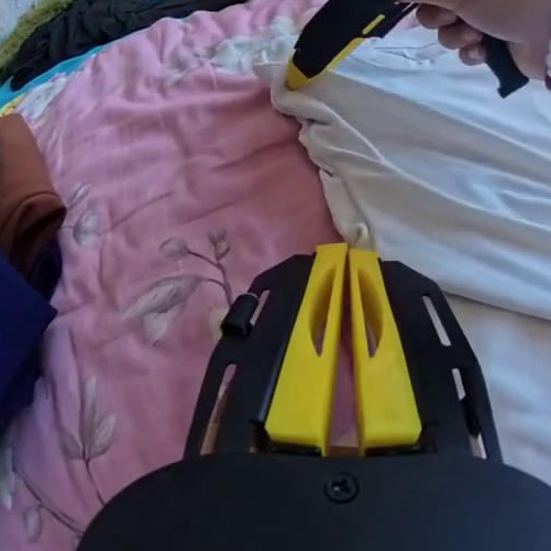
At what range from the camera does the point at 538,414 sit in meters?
0.14

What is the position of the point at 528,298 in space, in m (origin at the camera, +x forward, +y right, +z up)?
(0.167, 0.175, -0.021)

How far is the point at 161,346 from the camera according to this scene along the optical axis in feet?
0.71

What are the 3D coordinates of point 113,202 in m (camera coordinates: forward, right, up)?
(0.277, -0.158, 0.064)

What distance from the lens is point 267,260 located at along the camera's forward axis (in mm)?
228

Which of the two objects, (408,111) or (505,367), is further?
(408,111)

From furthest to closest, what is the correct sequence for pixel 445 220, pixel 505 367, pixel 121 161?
1. pixel 121 161
2. pixel 445 220
3. pixel 505 367

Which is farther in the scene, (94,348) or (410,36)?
(410,36)

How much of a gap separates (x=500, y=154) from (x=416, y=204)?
116 millimetres

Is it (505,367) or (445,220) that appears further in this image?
(445,220)

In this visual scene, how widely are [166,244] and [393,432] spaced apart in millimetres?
226

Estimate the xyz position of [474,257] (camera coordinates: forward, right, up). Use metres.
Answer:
(0.188, 0.141, 0.010)

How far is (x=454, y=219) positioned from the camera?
206 mm

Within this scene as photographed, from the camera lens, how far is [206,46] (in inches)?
14.44

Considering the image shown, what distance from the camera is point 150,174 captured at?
11.04 inches

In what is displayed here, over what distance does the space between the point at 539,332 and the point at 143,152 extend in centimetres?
38.6

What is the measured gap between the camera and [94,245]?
0.27 metres

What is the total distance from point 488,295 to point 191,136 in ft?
0.99

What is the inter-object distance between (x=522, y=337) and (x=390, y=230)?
0.12 meters

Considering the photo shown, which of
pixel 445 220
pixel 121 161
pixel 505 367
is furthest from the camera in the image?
pixel 121 161

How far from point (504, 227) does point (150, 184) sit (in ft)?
1.02

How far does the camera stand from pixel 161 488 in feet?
0.18

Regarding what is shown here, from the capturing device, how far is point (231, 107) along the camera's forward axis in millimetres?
299
